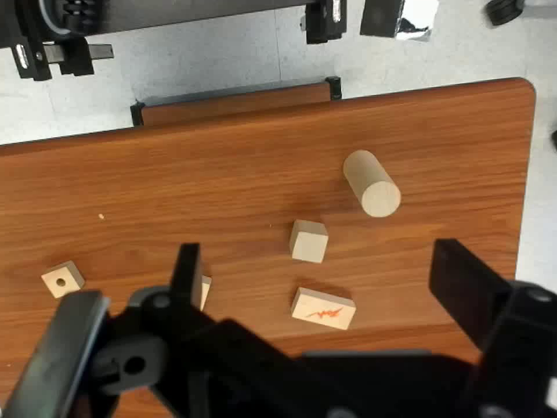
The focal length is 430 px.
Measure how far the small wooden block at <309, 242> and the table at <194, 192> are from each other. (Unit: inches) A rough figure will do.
5
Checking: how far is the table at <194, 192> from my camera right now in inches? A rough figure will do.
16
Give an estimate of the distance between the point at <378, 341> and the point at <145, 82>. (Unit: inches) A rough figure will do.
34
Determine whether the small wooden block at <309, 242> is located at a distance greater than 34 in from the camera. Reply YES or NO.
NO
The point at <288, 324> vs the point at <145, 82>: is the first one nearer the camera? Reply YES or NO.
YES
